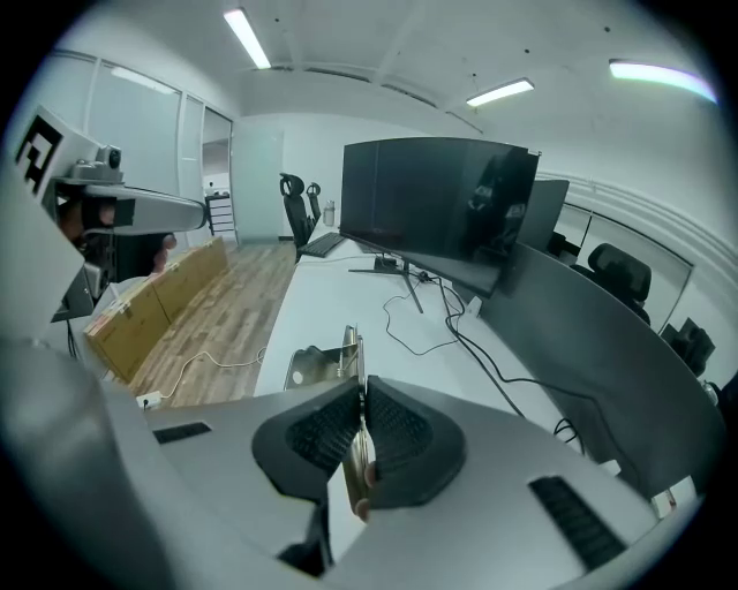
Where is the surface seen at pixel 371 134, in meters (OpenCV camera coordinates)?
(0.044, -2.946, 2.575)

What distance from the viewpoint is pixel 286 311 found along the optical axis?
1.410ft

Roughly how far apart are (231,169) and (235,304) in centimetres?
274.2

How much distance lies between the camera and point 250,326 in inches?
52.63

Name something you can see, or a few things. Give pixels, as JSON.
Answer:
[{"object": "flat plate", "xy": [314, 365]}]

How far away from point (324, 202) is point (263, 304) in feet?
7.765

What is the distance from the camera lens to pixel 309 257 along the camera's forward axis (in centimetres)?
75.3

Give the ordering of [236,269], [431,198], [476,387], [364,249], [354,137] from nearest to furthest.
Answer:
[476,387] → [431,198] → [364,249] → [236,269] → [354,137]

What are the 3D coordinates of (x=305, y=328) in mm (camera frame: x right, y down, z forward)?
(-151, 86, 388)

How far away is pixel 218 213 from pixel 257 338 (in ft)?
10.525

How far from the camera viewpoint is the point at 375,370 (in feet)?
1.040

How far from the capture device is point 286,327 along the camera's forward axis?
1.250 ft

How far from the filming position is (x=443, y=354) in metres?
0.366

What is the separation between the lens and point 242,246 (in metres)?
2.968

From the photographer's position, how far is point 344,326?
410 millimetres

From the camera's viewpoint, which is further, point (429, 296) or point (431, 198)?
point (429, 296)

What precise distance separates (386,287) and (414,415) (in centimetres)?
53.8

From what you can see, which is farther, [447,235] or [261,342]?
[261,342]
